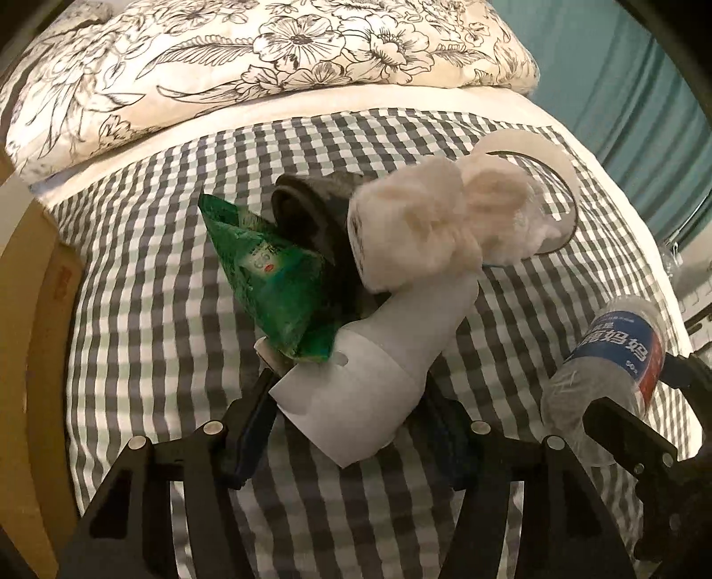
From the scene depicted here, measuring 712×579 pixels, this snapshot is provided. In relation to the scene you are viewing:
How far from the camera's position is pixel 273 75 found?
21.4 centimetres

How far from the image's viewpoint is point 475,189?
83mm

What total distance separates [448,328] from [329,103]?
265 millimetres

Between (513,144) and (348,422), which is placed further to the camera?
(513,144)

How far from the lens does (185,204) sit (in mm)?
168

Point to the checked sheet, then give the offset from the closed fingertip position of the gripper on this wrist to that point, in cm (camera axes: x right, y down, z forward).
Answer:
(156, 267), offset (-12.0, -5.9, 1.4)

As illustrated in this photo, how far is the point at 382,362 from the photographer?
0.280 ft

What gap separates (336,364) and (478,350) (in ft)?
0.29

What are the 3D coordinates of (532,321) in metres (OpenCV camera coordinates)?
(0.115, 0.010, 0.140)

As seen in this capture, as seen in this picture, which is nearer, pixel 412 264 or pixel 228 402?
pixel 412 264

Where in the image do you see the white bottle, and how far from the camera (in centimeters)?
[392, 356], 8.7 centimeters

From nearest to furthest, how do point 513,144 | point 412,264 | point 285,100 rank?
1. point 412,264
2. point 513,144
3. point 285,100

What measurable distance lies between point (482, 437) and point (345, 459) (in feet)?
0.15

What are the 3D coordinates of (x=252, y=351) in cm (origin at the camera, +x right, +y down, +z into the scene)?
(-4.5, 2.2, 12.7)

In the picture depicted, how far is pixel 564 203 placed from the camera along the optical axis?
0.18m

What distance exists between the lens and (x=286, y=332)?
0.08 metres

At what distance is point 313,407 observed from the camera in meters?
0.08

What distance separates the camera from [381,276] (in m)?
0.08

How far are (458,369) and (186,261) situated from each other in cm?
16.6
